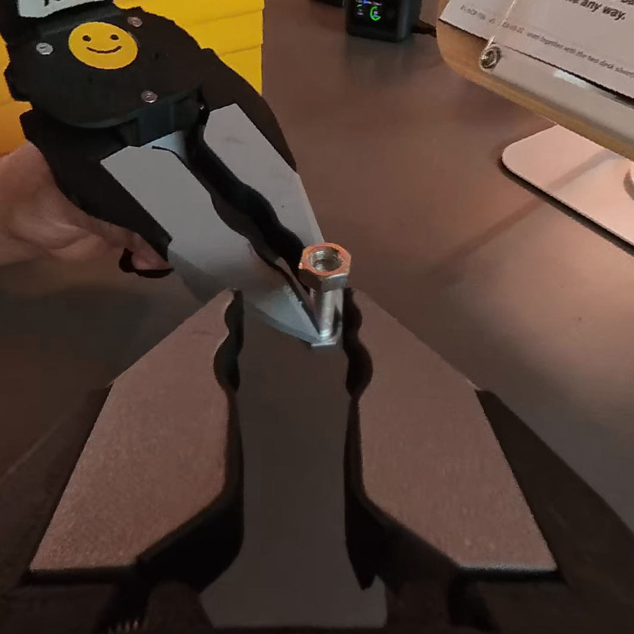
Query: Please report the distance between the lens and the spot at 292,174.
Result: Approx. 20 cm.
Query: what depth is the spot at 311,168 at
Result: Approx. 38 cm.
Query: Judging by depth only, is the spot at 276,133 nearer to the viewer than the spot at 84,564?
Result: No.
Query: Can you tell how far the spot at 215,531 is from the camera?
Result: Approx. 7 cm.
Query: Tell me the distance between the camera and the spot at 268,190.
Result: Approx. 19 cm.
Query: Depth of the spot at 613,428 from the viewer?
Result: Approx. 23 cm.
